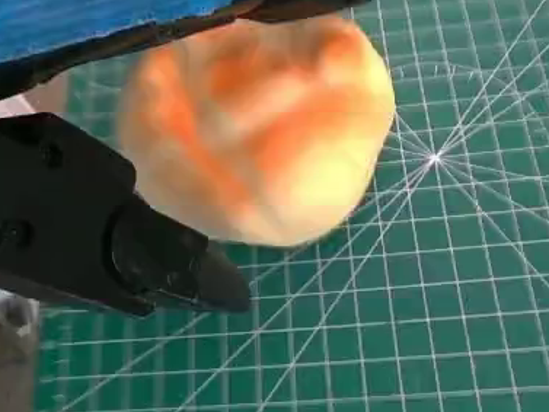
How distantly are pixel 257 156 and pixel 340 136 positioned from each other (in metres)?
0.020

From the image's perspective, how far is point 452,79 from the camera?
0.595ft

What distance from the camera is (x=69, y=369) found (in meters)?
0.165

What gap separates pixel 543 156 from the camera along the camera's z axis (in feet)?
0.552

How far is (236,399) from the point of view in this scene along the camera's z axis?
0.512 feet

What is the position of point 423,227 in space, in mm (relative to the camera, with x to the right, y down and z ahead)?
(43, 6, 166)

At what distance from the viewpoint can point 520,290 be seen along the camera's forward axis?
0.511 ft

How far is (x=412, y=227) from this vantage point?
16.6 centimetres

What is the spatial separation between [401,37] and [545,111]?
5.2cm

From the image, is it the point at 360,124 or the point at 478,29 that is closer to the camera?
the point at 360,124

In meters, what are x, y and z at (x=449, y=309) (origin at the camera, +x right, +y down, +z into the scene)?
(0.047, 0.028, 0.156)

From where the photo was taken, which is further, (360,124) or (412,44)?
(412,44)

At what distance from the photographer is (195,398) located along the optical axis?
15.8 cm

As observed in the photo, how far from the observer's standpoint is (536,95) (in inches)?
6.92

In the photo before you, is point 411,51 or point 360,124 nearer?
point 360,124

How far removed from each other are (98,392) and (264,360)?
4.7 centimetres

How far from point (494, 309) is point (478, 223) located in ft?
0.080

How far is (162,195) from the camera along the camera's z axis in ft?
0.471

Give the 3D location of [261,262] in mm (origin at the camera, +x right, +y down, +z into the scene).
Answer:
(-4, 16, 168)

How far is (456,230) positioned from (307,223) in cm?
5.0
